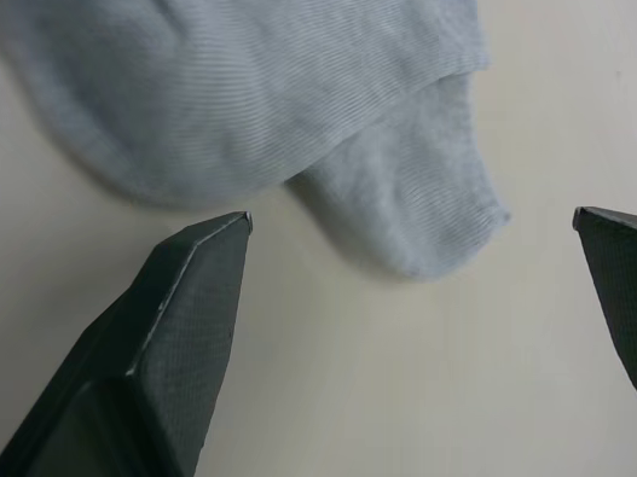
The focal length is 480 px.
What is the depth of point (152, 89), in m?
0.10
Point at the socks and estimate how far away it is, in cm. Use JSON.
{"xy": [254, 79], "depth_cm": 10.9}
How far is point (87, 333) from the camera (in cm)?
6.0
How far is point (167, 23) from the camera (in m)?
0.10
